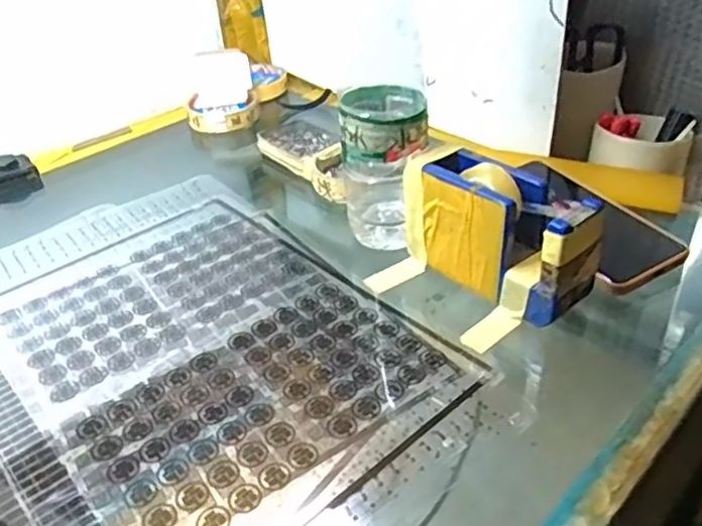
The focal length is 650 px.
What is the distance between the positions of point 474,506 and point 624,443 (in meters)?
0.190

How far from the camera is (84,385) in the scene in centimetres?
41.0

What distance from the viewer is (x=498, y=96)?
0.628 m

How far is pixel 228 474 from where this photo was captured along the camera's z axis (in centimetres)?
34.7

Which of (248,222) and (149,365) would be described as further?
(248,222)

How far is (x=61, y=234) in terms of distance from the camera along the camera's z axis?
0.566 metres

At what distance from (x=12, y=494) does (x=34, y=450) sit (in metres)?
0.029

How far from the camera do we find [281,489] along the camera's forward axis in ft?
1.106

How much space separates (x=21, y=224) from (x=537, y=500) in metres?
0.597

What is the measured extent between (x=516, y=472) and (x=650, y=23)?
43.4cm

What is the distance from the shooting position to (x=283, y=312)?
1.503 feet

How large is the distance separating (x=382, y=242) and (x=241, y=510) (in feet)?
0.858

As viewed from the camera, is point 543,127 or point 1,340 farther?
point 543,127

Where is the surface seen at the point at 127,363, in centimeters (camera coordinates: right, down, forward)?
(-14.6, 6.6, 42.4)

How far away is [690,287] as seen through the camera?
0.591m

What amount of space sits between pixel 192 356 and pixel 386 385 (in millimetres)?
131

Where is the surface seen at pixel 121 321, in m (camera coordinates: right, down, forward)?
(-0.163, 0.042, 0.460)

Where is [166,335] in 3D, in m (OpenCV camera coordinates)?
(-0.127, 0.050, 0.445)

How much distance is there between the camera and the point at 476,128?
666mm

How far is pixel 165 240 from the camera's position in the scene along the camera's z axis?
21.58 inches

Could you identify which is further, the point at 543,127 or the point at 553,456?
the point at 543,127

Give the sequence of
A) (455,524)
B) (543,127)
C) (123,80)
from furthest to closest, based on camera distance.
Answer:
(123,80) > (543,127) > (455,524)

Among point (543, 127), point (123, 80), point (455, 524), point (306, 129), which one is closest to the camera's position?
point (455, 524)
